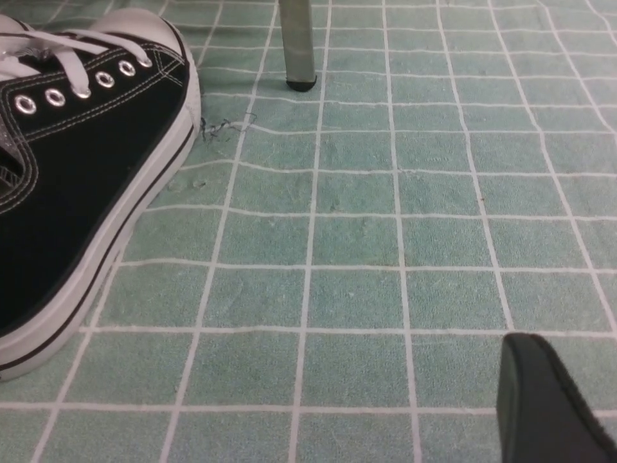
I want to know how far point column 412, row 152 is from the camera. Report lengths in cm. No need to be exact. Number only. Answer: 39
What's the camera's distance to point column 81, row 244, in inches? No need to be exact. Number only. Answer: 12
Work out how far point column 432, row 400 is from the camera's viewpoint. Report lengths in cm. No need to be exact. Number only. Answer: 25
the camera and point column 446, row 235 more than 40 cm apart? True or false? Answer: false
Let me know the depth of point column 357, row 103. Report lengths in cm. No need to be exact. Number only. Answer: 44
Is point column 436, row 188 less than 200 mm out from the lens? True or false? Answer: false
